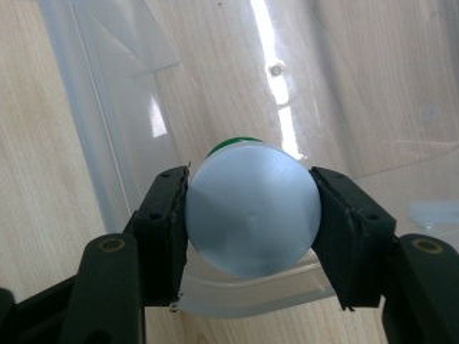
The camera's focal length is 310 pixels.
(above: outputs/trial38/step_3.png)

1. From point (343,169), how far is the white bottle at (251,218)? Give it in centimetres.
12.0 centimeters
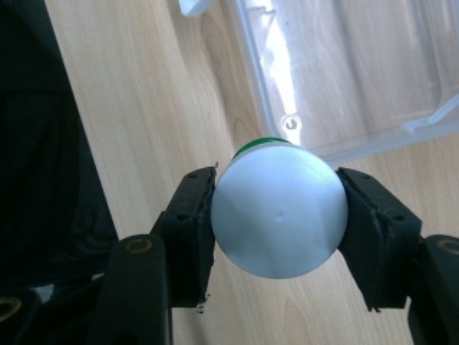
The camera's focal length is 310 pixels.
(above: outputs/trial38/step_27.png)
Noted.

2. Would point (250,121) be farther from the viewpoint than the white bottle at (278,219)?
yes
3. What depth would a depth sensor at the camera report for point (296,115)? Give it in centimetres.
28.4 centimeters
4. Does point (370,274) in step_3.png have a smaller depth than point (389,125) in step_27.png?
yes
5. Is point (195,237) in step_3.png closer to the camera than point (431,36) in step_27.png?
yes
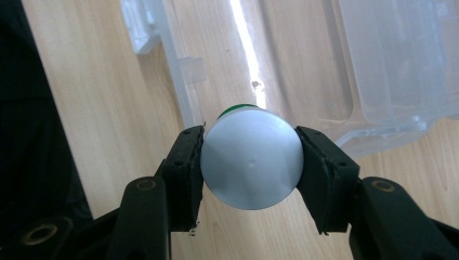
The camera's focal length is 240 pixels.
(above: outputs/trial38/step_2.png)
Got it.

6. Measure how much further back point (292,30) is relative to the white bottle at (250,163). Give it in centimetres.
18.3 centimeters
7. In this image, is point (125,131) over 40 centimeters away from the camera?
no
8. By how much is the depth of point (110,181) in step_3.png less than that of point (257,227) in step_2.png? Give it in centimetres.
9.4 centimeters
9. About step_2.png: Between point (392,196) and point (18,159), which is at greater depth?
point (18,159)
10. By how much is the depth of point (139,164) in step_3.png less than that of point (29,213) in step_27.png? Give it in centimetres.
16.3 centimeters
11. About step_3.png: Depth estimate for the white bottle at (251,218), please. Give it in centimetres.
8.5 centimeters
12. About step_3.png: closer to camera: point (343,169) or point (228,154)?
point (228,154)
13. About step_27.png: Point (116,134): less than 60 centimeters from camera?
yes
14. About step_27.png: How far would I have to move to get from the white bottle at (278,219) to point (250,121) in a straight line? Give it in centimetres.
20.9 centimeters
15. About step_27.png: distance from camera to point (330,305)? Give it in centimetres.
29.3 centimeters
